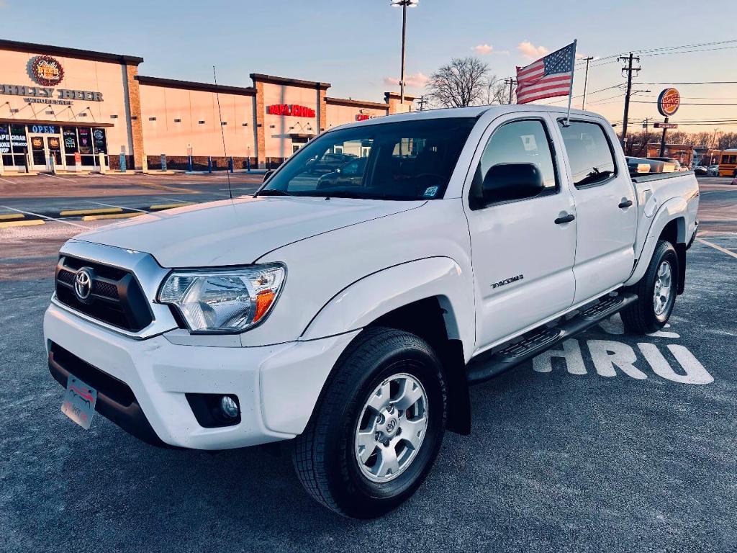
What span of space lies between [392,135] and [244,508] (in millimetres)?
2317

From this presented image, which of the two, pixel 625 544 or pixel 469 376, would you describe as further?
pixel 469 376

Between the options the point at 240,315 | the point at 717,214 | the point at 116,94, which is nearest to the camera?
the point at 240,315

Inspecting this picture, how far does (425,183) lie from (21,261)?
758cm

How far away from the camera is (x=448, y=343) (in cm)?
272

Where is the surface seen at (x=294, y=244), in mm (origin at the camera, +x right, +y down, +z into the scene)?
(-294, -126, 2146)

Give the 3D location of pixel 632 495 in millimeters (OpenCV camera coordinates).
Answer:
(1252, 1040, 2580)

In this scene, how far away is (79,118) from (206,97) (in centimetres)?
913

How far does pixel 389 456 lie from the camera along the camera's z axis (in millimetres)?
2486

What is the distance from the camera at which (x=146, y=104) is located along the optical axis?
124ft

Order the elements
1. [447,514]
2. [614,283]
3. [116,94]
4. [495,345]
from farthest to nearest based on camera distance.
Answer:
1. [116,94]
2. [614,283]
3. [495,345]
4. [447,514]

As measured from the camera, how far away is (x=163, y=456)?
3.02m

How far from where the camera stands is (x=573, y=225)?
354 centimetres

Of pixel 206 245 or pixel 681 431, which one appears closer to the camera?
pixel 206 245

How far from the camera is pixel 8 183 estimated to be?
2625cm

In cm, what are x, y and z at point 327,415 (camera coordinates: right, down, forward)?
(-16, 55, 214)

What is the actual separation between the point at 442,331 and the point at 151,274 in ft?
4.55

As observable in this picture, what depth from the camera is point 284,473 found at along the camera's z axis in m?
2.84

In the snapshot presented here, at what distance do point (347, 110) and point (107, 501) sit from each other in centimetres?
5322

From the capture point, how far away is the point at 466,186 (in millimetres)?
2842

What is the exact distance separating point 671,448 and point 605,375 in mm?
1087

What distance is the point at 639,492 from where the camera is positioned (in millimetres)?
2609

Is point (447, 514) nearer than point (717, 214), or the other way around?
point (447, 514)
